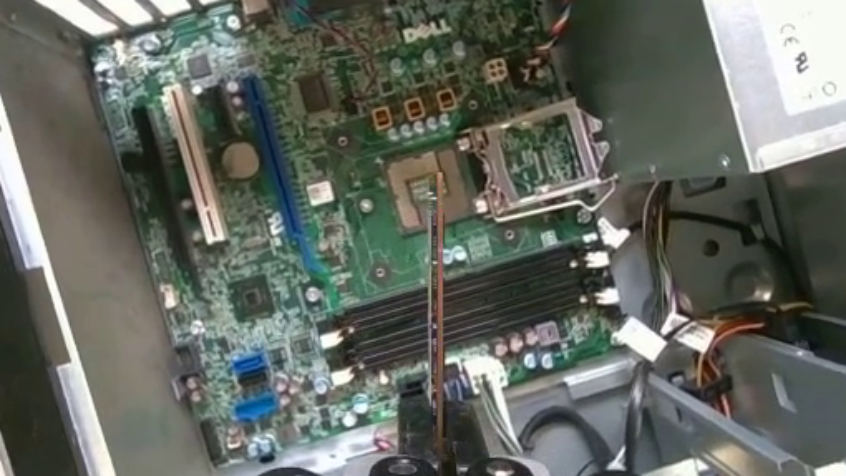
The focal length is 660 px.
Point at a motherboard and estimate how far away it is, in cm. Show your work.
Position in the image: (281, 138)
Edges: (149, 255), (590, 140)
Size in the image = √((590 - 149)² + (255 - 140)²) = 456 px
Physical size ≈ 24.5 cm
Depth = focal length × physical size / size in the image = 660 × 24.5 / 456 = 35.5 cm
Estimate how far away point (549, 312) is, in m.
0.364
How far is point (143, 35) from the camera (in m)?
0.356
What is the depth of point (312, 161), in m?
0.361
